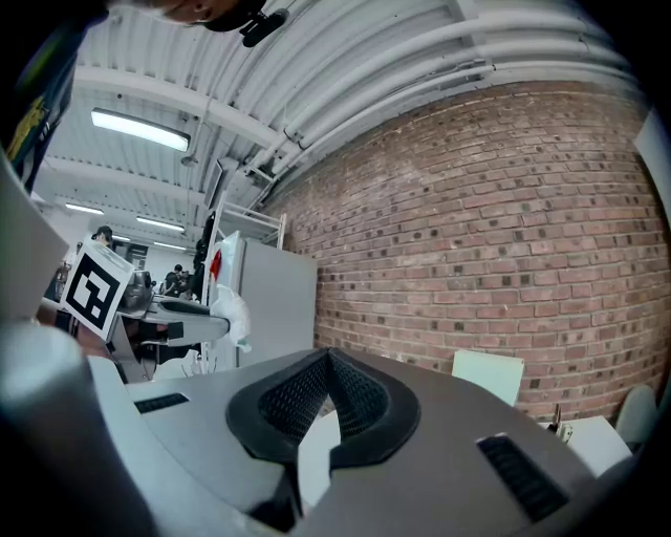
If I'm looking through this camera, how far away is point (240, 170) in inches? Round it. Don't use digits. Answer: fifty-eight inches
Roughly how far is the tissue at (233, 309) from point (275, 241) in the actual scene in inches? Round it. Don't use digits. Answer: sixty-one inches
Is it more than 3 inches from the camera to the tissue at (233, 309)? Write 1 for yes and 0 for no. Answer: 1
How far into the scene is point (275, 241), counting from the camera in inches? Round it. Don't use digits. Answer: sixty-three inches
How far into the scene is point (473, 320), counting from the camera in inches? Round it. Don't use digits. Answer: twenty inches
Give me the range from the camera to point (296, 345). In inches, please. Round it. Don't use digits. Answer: thirty-four inches
